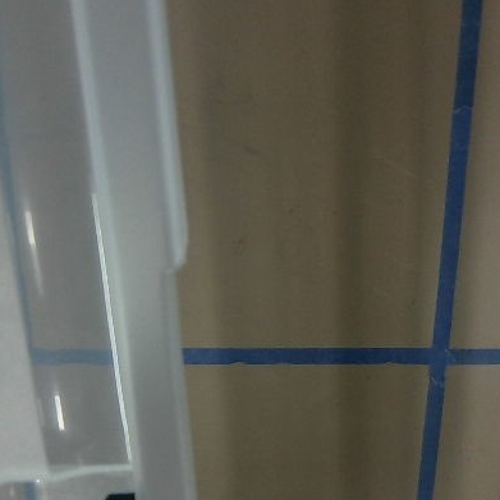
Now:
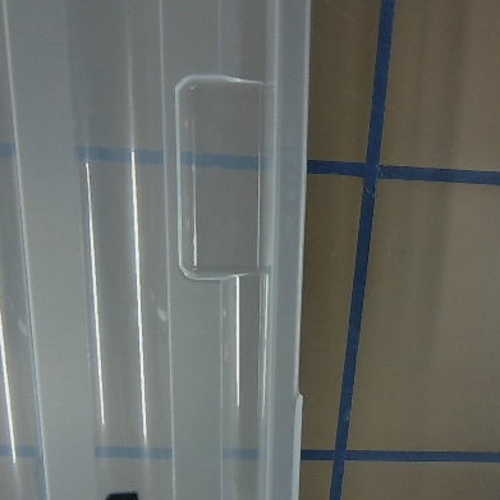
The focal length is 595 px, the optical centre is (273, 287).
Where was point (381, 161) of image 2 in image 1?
[452, 345]
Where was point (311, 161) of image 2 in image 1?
[354, 350]
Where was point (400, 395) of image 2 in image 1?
out of view
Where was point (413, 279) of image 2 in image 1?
[496, 481]
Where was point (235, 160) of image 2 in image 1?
[261, 357]
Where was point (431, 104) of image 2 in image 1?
out of view
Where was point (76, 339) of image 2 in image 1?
out of view
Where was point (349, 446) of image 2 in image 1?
out of view
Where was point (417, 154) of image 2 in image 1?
[499, 333]
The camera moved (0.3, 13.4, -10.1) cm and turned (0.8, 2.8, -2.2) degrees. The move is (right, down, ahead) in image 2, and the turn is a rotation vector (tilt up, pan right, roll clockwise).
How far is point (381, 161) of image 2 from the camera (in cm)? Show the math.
Same point in image 1: (452, 345)
Lens distortion: small
With the camera's turn undone = (452, 345) rotated by (-0.8, -2.8, 2.2) degrees = (419, 359)
Shift in y = 359 − 161 = 198 px
Pixels from centre = 359 − 287 = 72 px
Depth = (focal length × move down − pixels from centre × move ahead) / shift = (595 × 13.4 − 72 × (-10.1)) / 198 = (7973 − (-727.2)) / 198 = 8700.2 / 198 = 43.9 cm
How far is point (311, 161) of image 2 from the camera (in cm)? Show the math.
Same point in image 1: (354, 350)
Lens distortion: small
With the camera's turn undone = (354, 350) rotated by (-0.8, -2.8, 2.2) degrees = (322, 361)
Shift in y = 361 − 161 = 200 px
Pixels from centre = 361 − 287 = 74 px
Depth = (focal length × move down − pixels from centre × move ahead) / shift = (595 × 13.4 − 74 × (-10.1)) / 200 = (7973 − (-747.4)) / 200 = 8720.4 / 200 = 43.6 cm
